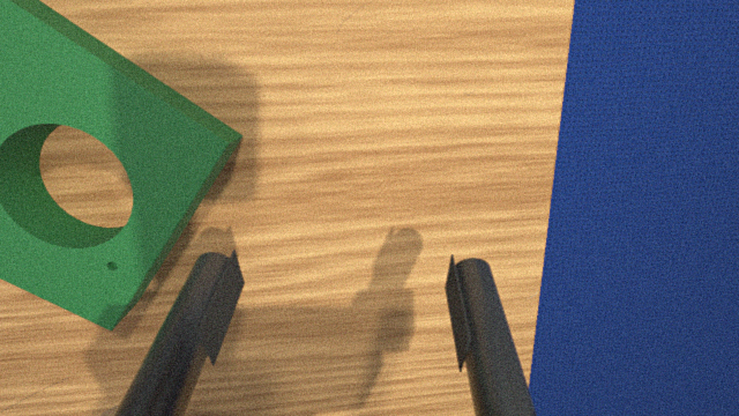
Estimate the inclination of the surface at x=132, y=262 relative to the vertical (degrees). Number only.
90
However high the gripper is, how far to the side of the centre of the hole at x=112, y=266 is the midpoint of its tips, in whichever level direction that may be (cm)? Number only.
9.5
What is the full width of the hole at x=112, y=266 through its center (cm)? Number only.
0.4
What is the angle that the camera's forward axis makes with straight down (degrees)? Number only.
19
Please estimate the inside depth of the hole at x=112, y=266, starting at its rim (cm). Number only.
0.3
